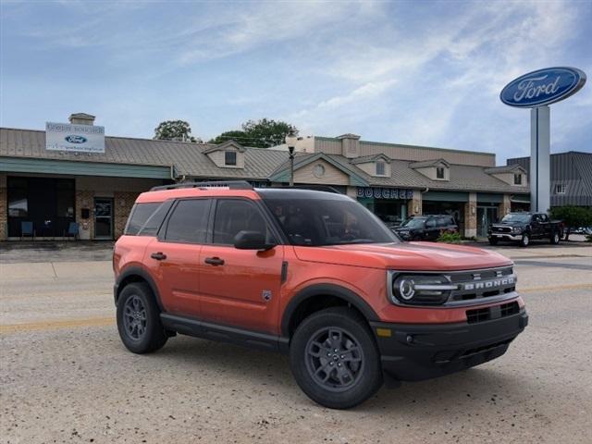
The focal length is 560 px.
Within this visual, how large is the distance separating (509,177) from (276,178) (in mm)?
21794

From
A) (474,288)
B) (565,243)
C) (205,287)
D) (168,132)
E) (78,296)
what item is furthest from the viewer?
(168,132)

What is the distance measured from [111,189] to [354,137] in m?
18.7

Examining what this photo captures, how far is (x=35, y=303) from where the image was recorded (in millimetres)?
9523

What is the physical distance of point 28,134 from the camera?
3022 centimetres

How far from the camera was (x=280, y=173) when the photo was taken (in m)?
32.1

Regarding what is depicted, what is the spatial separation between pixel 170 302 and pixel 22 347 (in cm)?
199

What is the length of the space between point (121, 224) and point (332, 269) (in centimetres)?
2753

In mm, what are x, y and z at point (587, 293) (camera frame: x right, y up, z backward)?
(5989, -1471, -11477)

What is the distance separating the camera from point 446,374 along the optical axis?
4.29m

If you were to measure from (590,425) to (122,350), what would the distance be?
4678 mm

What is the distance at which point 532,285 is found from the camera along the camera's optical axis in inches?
499

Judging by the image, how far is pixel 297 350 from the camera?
15.0ft

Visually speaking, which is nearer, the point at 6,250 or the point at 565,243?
the point at 6,250

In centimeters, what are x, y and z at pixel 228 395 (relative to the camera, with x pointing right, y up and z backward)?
(-58, -149, -480)

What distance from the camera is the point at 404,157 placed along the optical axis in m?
44.4

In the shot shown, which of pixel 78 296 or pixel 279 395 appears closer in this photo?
pixel 279 395

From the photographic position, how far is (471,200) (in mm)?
40438

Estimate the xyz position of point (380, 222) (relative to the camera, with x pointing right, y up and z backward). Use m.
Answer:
(0.90, 0.00, -5.93)

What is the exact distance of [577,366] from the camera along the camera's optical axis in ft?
19.2

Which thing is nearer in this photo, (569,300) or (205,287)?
(205,287)

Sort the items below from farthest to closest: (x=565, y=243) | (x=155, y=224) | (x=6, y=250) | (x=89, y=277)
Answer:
(x=565, y=243) → (x=6, y=250) → (x=89, y=277) → (x=155, y=224)

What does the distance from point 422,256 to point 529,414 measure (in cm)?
154
